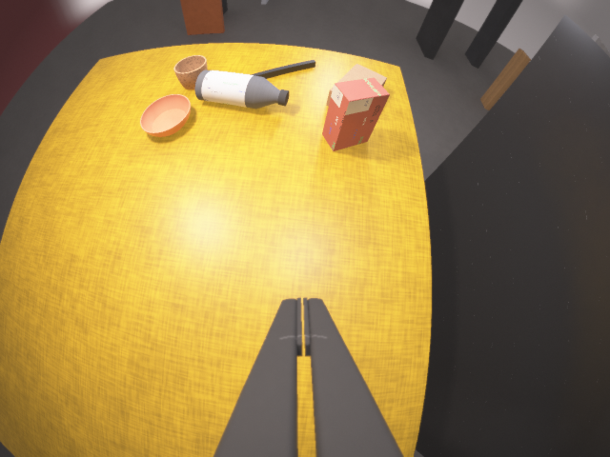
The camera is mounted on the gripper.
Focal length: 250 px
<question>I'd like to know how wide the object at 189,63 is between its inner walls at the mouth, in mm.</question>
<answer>65</answer>
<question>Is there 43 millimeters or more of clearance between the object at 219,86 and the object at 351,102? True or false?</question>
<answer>true</answer>
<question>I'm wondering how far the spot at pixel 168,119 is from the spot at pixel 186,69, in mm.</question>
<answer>139</answer>
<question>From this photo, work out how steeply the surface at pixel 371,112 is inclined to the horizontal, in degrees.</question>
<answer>90</answer>
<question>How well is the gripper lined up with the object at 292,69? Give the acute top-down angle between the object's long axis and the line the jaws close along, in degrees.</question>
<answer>27</answer>
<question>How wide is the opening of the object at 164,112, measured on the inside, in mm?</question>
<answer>100</answer>
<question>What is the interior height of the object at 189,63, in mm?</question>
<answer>50</answer>
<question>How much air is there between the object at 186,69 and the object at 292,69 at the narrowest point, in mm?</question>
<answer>88</answer>
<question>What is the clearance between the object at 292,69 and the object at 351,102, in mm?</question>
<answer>194</answer>
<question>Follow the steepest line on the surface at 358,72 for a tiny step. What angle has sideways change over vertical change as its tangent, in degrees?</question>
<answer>90</answer>
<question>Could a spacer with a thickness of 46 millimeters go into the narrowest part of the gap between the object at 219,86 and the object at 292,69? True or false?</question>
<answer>false</answer>
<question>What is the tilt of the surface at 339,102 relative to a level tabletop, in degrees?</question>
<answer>90</answer>
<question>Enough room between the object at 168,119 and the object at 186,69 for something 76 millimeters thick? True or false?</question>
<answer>false</answer>
